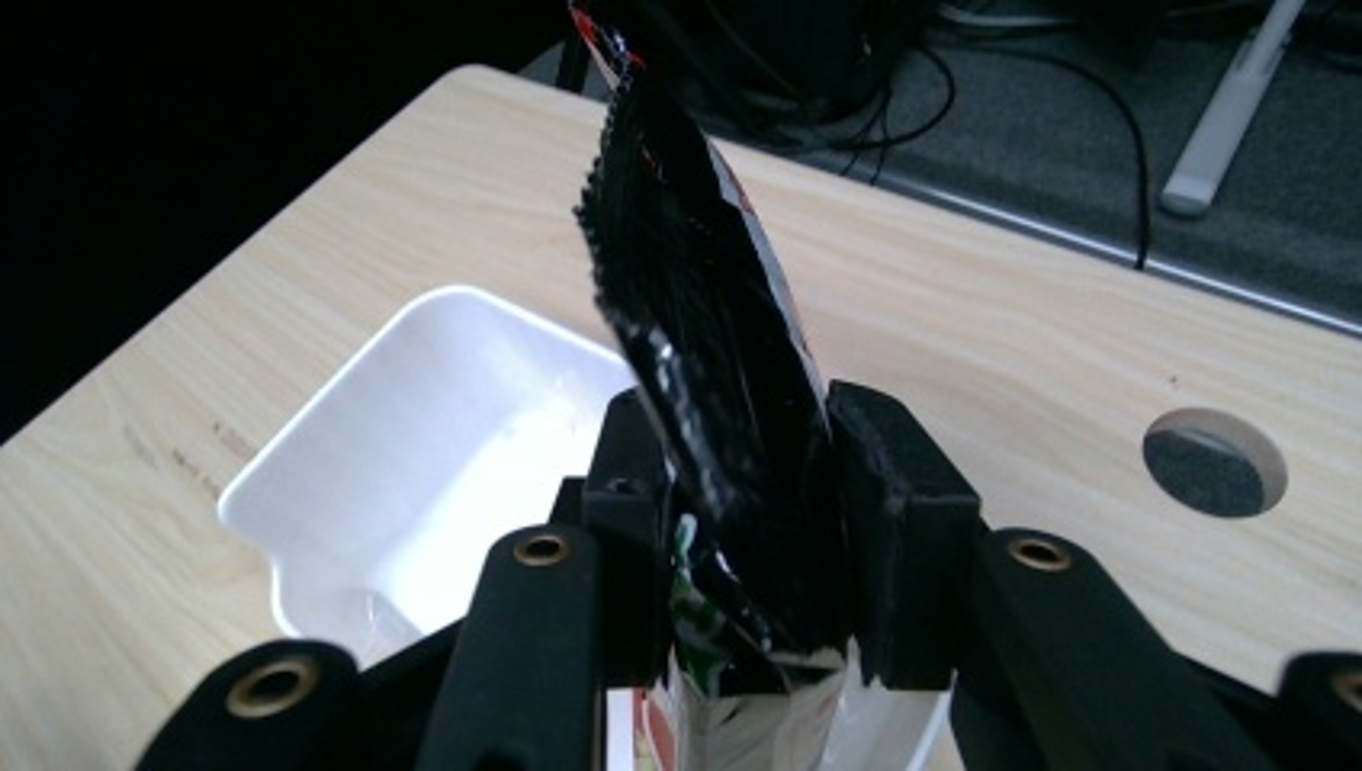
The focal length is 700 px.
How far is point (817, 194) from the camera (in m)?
0.394
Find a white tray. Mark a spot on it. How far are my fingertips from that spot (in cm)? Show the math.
Where the fingertips would meet: pixel (735, 425), depth ≈ 11.2 cm
White tray: pixel (403, 435), depth ≈ 29.7 cm
Forward = object depth − fingertip depth = 29.7 − 11.2 = 18.5 cm
Right of the fingertips ≈ -12.7 cm
Down from the fingertips ≈ 1.5 cm
Total distance = √(forward² + right² + down²) = √(18.5² + (-12.7)² + 1.5²) = 22.5 cm
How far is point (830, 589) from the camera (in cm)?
8.0
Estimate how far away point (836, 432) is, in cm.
8.9
